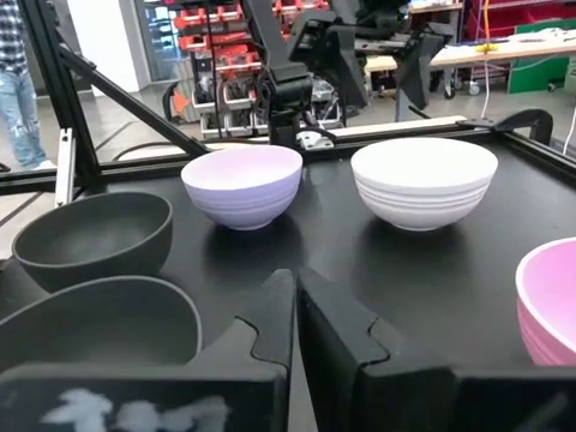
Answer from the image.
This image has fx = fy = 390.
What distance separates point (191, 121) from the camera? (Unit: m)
3.19 m

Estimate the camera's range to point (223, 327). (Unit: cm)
33 cm

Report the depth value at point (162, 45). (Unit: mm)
4428 mm

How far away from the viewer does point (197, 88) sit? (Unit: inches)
90 in

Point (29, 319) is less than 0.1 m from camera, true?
Nope

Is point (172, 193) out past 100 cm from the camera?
Nope

